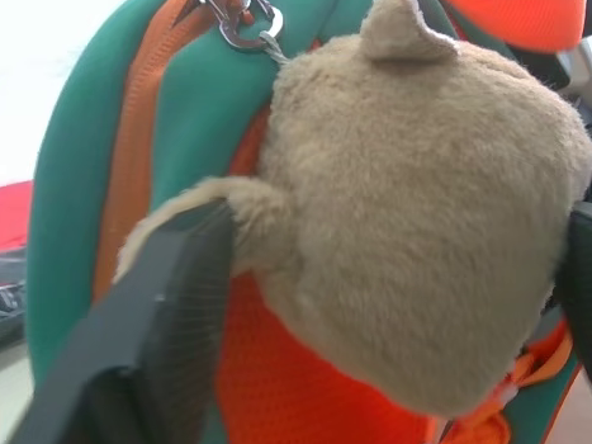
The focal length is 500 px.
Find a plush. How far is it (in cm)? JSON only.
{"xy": [402, 213], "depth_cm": 8.5}
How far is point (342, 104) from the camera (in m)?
0.099
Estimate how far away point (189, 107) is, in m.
0.110
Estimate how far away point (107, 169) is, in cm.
12.3
